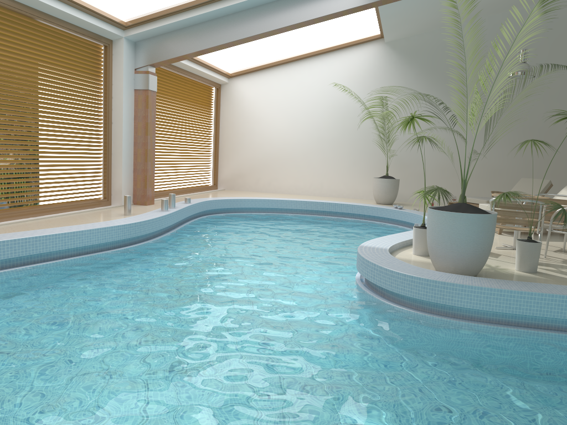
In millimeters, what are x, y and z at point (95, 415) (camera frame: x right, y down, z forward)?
(-957, 1036, 2499)

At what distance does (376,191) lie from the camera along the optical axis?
1215 centimetres

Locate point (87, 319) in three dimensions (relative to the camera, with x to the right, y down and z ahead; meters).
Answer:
(-1.55, 0.84, 3.88)

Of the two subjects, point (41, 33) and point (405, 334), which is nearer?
point (405, 334)

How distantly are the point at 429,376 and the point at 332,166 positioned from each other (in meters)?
10.6

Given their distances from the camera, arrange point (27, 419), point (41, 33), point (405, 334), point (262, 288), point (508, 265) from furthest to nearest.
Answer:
point (41, 33) > point (508, 265) > point (262, 288) > point (405, 334) > point (27, 419)

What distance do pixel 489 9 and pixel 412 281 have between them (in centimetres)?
967

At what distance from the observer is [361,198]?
13.4 meters

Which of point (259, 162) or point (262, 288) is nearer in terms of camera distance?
point (262, 288)

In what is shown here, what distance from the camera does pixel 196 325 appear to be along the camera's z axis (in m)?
3.85

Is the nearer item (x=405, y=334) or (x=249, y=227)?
(x=405, y=334)

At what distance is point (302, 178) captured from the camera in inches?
541

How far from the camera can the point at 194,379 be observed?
2.94 metres

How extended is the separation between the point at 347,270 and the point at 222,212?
5.37 metres

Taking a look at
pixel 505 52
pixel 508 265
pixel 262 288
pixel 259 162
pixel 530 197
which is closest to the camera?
pixel 262 288

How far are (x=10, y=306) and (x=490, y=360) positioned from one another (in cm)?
379

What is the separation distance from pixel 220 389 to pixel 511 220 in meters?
4.36

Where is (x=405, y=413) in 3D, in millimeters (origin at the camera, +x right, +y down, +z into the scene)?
(663, 1094, 2677)

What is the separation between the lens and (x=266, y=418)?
2551mm

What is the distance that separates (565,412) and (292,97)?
1170 centimetres

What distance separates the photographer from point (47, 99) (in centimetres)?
775

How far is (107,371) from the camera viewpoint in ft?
9.85

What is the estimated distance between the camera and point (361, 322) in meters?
4.12
